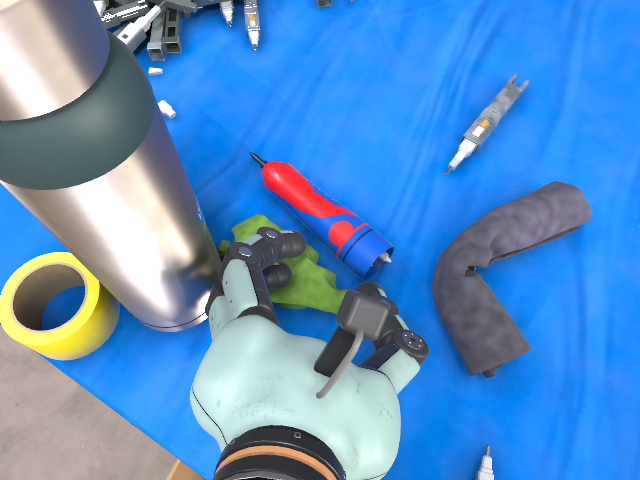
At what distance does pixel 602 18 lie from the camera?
0.59 m

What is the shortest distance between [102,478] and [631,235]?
3.430ft

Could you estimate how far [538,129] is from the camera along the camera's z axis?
517 mm

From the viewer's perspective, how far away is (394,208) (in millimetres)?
475

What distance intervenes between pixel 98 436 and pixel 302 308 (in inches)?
34.23

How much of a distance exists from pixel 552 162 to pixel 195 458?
0.41 m

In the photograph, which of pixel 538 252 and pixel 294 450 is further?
pixel 538 252

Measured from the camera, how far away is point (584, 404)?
15.65 inches

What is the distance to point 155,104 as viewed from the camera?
250mm

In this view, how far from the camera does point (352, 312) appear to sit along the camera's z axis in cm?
22.7

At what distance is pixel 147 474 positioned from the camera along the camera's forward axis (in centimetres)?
104.7

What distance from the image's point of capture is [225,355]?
10.21 inches

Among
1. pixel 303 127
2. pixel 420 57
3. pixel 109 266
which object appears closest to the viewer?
pixel 109 266

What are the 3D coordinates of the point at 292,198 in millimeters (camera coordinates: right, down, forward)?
(-24, -36, 449)

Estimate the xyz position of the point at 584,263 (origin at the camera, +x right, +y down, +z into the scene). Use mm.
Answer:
(232, 21, 451)

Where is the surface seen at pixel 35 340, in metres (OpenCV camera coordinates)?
(-0.206, 0.073, 0.372)

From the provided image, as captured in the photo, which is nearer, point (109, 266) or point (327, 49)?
point (109, 266)

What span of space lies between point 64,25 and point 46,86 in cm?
2.3

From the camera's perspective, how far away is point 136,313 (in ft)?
1.26

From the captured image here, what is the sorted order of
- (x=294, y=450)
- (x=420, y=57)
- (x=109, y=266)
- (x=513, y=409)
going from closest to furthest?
(x=294, y=450) → (x=109, y=266) → (x=513, y=409) → (x=420, y=57)

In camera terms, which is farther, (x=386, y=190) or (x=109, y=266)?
(x=386, y=190)

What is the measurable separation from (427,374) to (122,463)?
2.906 ft

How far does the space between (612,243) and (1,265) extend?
53.8 cm
